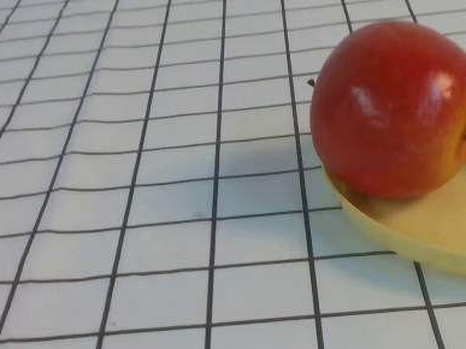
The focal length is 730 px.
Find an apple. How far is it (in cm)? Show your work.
Location: (400, 95)
Edge pixels: (356, 189), (435, 32)
Apparent size = sqrt((435 - 356)**2 + (189 - 32)**2) = 176 px
Actual size ~ 7.8 cm
Distance from the camera = focal length * actual size / apparent size = 730 * 7.8 / 176 = 32.4 cm
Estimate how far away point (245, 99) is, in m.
0.477
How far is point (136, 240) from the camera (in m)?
0.378
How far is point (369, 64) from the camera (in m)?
0.326
